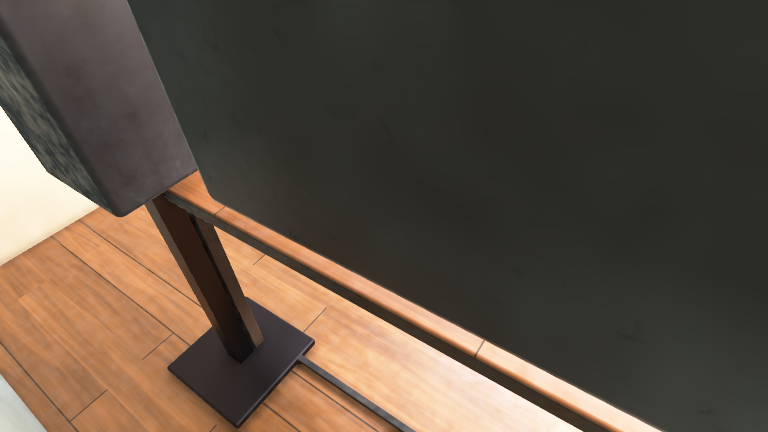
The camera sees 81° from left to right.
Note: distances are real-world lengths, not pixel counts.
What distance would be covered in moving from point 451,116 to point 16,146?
2.196 metres

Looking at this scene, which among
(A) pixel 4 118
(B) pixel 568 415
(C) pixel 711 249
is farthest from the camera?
(A) pixel 4 118

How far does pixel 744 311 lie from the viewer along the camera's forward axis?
1.022 ft

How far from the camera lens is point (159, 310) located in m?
1.724

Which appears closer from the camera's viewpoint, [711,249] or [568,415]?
[711,249]

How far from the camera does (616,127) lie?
0.289 m

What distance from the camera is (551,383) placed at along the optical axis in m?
0.615

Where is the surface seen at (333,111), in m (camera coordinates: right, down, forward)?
(-0.050, -0.103, 0.442)

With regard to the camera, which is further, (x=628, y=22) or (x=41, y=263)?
(x=41, y=263)

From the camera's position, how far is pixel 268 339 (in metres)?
1.559

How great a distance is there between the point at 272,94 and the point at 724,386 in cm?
49.3

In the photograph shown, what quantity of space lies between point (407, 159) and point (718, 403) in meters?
0.335

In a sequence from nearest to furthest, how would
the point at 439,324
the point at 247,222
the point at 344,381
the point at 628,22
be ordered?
1. the point at 628,22
2. the point at 439,324
3. the point at 247,222
4. the point at 344,381

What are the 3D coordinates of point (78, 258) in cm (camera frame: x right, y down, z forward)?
(-134.6, 18.7, 197.0)

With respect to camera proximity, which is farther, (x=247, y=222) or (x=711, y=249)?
(x=247, y=222)

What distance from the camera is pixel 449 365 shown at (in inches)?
57.97

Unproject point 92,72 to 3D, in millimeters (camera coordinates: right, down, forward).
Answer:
(-469, -231, 720)

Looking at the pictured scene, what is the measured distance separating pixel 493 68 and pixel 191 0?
343mm

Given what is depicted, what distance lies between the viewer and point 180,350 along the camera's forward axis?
158.5 cm

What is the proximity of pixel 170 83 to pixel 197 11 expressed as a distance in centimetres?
16.1

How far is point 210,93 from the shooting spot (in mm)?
558

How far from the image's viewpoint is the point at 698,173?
276 millimetres

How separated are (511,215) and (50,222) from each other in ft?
7.767
